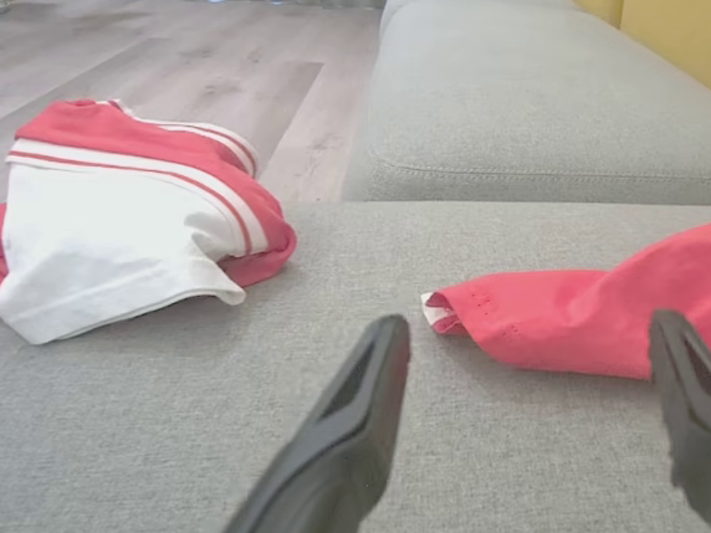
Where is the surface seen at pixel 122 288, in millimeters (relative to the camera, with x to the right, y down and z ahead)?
(-107, 11, 328)

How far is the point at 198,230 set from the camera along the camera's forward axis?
1.110ft

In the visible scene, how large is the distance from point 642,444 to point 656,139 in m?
0.52

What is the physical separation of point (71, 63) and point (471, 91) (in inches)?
77.25

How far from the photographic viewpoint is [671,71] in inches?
37.51

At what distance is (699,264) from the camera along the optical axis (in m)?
0.27

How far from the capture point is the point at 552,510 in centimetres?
21.9

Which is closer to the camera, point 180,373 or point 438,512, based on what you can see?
point 438,512

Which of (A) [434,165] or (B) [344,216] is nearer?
(B) [344,216]

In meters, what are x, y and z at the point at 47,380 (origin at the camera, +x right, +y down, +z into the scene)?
(-0.136, 0.052, 0.318)

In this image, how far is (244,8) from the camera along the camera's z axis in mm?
3418

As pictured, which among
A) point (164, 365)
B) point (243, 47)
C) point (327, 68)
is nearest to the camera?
point (164, 365)

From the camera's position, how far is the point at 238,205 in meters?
0.36

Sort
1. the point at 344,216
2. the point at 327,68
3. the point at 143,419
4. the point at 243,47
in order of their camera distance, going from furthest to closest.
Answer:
the point at 243,47 > the point at 327,68 > the point at 344,216 > the point at 143,419

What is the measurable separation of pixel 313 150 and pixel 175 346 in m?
1.31

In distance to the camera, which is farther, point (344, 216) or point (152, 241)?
point (344, 216)

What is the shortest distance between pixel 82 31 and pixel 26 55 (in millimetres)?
428

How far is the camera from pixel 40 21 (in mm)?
2994

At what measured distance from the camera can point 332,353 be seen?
0.31 metres

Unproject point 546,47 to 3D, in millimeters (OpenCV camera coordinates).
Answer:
(308, -364, 966)

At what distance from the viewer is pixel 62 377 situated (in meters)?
0.32

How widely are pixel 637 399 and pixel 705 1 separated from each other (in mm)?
1058

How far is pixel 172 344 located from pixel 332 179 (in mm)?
1140
